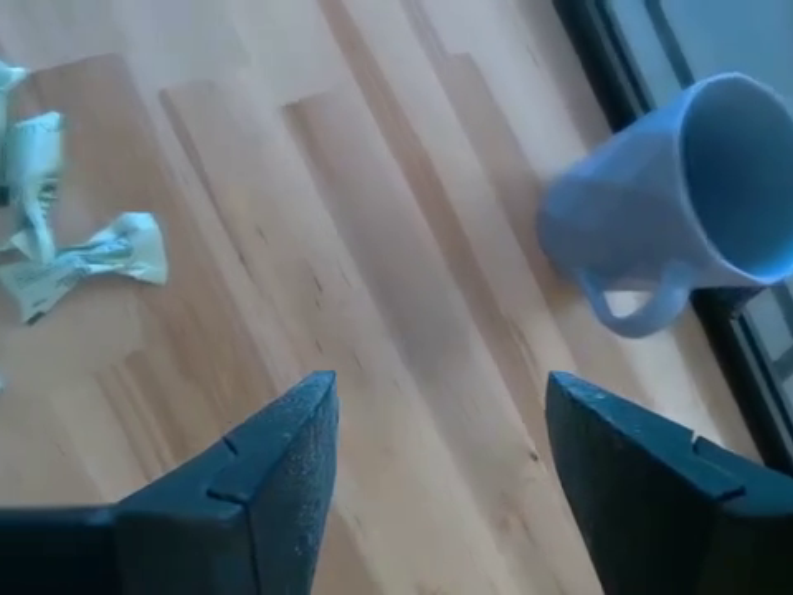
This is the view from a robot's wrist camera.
Query: Say how far the tool tip is from the mug at pixel (681, 212).
[1] 28.0 centimetres
[2] 14.5 centimetres
Result: 2
Query: how far r the fingers from the packet at pixel (123, 250)
[1] 15.4 centimetres
[2] 29.2 centimetres
Result: 1
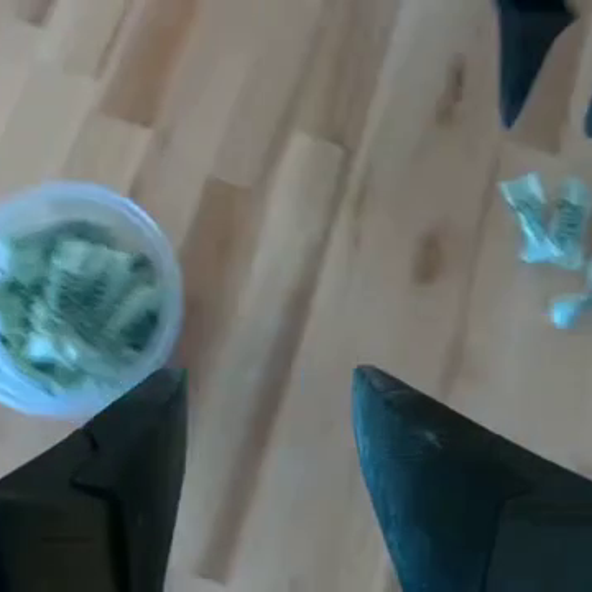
Query: Say how far the tool tip is from the round plastic cup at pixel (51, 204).
[1] 25.1 centimetres
[2] 17.9 centimetres
Result: 2
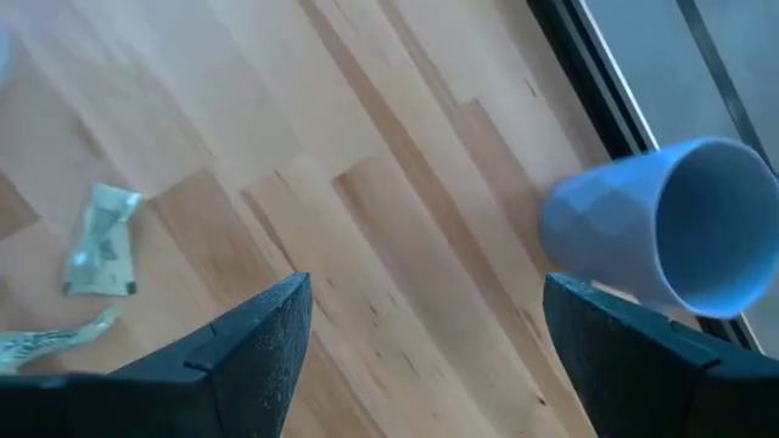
Query: Say how far the tool tip is from the cup.
[1] 8.5 centimetres
[2] 13.1 centimetres
Result: 2
